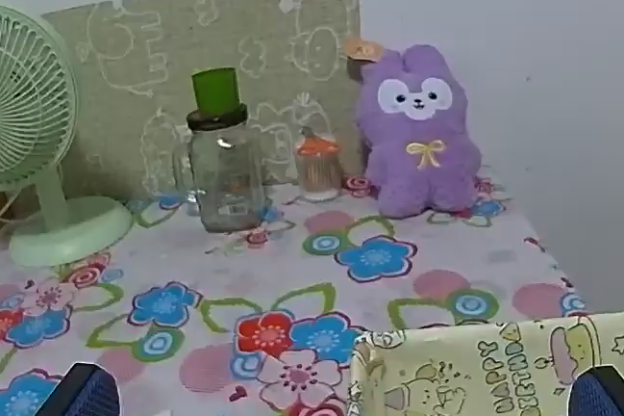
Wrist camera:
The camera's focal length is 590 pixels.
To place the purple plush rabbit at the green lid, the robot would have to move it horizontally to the left in the image.
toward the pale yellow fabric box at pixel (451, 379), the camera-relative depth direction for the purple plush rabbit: closer
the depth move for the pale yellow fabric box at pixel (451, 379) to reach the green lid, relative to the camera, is farther
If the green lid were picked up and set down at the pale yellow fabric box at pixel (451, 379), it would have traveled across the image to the right.
